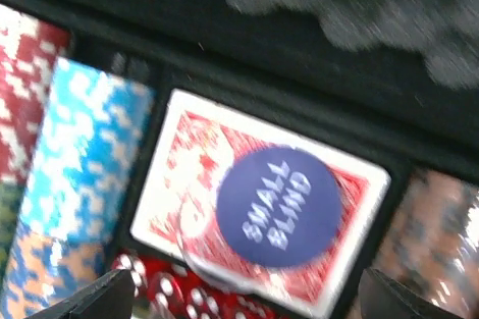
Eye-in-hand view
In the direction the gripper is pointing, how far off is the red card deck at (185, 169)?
5.1 cm.
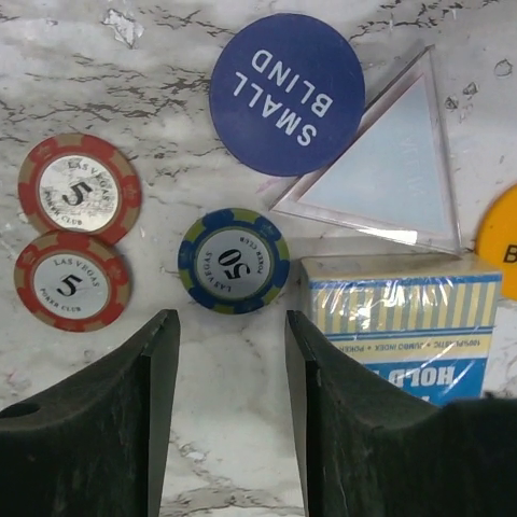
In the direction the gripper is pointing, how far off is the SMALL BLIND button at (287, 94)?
4.9 cm.
